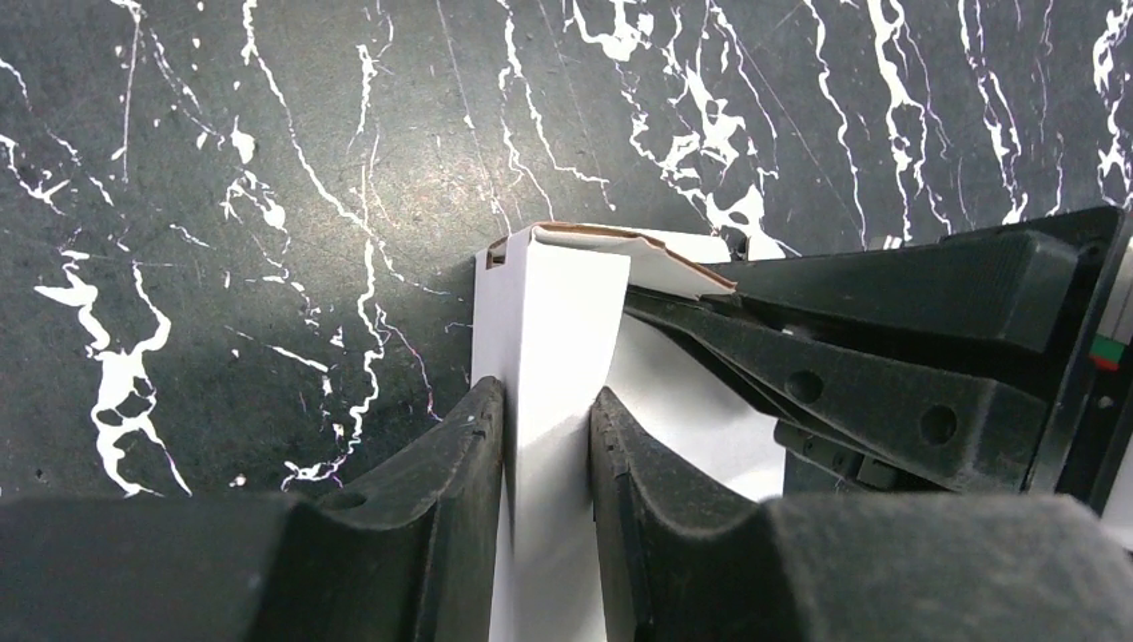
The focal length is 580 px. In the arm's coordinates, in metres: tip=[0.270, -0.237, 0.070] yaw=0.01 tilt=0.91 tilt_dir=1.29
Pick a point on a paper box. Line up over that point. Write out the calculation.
Paper box: pixel (549, 313)
Going straight down, the gripper lands at: (546, 395)
Offset right in the picture ≈ -0.007 m
Offset up in the picture ≈ 0.021 m
Picture right, in the arm's axes = (cos(yaw), sin(yaw)) = (cos(0.01), sin(0.01)) = (1.000, 0.010)
Picture up, in the arm's axes = (-sin(yaw), cos(yaw)) = (-0.010, 1.000)
Move = offset right · picture right + offset up · picture up = -0.007 · (1.000, 0.010) + 0.021 · (-0.010, 1.000) = (-0.007, 0.021) m
Goal = tip + move = (0.270, -0.237) + (-0.007, 0.021) = (0.263, -0.216) m
Distance to move = √((-0.007)² + 0.021²) = 0.022 m
Lined up before moving (within 0.02 m)? 0.022 ≥ 0.02, so no
